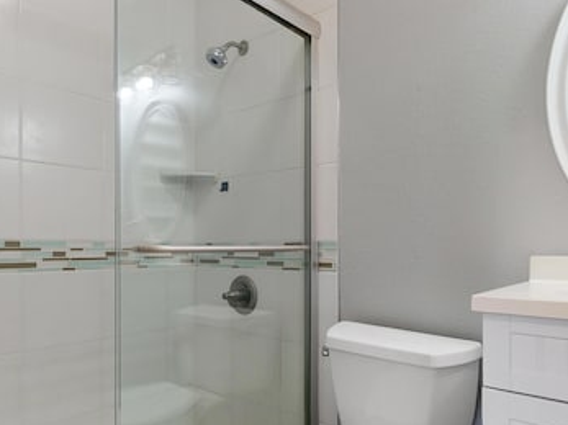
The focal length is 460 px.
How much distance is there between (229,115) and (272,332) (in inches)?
30.9

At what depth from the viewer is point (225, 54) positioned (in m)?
1.54

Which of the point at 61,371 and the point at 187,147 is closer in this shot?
the point at 187,147

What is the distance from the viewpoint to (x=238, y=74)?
5.16 ft

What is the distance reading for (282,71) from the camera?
5.72ft

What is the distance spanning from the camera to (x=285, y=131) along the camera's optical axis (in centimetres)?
173

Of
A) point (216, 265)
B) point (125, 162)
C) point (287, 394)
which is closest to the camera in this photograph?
point (125, 162)

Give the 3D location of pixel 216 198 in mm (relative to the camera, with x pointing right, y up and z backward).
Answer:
(-213, 40, -1451)

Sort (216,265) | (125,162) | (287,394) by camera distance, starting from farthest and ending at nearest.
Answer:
1. (287,394)
2. (216,265)
3. (125,162)

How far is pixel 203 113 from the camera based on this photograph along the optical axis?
1447 millimetres

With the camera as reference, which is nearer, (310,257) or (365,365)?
(365,365)

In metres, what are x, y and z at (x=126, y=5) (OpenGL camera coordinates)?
(-0.41, 0.53, -1.23)

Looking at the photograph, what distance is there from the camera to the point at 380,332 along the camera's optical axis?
141 centimetres

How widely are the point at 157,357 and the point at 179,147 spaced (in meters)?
0.61

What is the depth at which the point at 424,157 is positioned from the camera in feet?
5.00

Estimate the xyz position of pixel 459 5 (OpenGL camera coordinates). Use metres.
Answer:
(0.55, 0.64, -1.49)

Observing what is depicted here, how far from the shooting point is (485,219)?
139 cm

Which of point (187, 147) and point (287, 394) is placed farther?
point (287, 394)

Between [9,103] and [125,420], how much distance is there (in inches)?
48.0

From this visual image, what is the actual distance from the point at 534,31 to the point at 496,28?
0.34 feet

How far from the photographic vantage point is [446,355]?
1.19 m

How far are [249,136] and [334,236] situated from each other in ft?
1.60

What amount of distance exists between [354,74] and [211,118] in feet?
1.93
